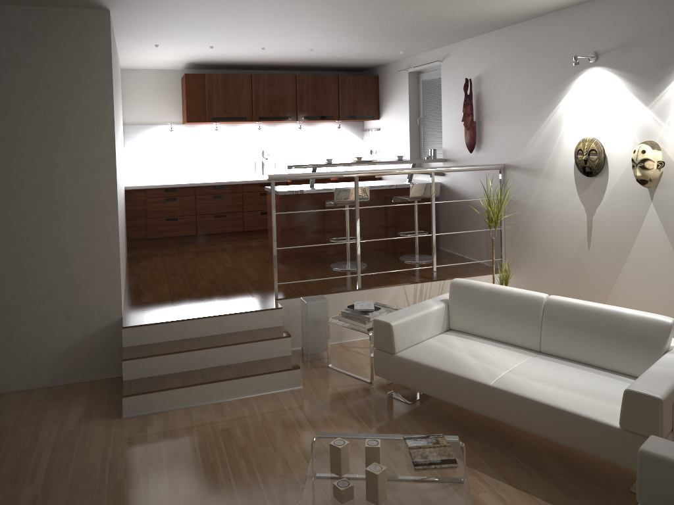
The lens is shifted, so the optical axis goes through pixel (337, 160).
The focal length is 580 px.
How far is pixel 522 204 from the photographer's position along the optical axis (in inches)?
210

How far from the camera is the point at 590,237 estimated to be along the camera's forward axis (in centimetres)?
455

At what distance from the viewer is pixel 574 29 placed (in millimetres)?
4618

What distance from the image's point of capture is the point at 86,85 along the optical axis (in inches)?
170

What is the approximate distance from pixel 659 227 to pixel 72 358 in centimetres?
434

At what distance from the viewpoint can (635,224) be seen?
13.5ft

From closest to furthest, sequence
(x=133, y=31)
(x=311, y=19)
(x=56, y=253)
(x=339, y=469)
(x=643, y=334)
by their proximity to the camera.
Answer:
(x=339, y=469) < (x=643, y=334) < (x=56, y=253) < (x=311, y=19) < (x=133, y=31)

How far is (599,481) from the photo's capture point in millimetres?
2949

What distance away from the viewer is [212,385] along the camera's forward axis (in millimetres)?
3944

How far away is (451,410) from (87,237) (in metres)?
2.89

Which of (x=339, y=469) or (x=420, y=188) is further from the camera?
(x=420, y=188)

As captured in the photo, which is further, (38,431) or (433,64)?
(433,64)

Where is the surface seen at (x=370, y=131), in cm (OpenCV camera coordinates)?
(50, -44, 870)

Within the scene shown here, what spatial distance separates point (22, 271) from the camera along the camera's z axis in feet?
13.8

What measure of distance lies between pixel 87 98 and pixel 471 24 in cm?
333

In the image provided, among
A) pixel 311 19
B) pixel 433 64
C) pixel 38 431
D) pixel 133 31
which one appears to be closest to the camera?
pixel 38 431

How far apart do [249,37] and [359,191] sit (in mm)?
1877

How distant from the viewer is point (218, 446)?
11.1ft

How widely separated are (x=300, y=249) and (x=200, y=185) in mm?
1971

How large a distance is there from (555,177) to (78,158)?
384 cm

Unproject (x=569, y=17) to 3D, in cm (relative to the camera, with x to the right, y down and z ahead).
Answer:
(188, -116, 468)

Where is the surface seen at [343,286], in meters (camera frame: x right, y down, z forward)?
(0.06, 1.14, 5.20)

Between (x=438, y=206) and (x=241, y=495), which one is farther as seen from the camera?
(x=438, y=206)
